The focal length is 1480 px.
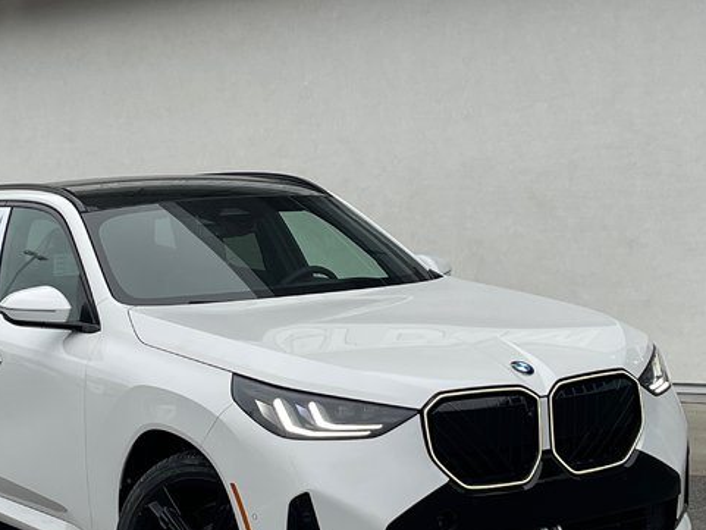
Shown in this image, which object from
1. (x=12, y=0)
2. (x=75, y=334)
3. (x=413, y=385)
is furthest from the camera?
(x=12, y=0)

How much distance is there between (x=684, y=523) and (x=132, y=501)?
191 centimetres

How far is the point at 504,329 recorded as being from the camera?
5140 millimetres

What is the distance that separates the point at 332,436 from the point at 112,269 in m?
1.58

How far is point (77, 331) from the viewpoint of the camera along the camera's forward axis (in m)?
5.61

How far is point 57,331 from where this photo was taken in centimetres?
576

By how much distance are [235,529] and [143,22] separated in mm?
9991

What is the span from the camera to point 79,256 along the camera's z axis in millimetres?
5882

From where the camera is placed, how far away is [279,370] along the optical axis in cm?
473

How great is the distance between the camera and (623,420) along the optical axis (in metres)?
4.95

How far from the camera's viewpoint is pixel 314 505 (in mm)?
4535

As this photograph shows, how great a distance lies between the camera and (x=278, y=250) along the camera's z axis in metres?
6.16

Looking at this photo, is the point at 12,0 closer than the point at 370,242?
No

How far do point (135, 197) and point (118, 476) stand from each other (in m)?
1.49

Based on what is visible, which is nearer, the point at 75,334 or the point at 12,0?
the point at 75,334

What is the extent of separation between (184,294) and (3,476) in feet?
3.85

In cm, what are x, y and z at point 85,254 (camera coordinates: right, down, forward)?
(-107, -4, 586)

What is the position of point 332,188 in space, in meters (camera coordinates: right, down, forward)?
(-0.18, -0.67, 12.91)

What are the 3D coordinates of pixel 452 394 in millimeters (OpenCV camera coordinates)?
(306, 398, 4600)

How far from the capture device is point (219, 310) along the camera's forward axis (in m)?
5.47

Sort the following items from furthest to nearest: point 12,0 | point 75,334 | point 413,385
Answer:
point 12,0, point 75,334, point 413,385

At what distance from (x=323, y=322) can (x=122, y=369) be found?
0.74 metres
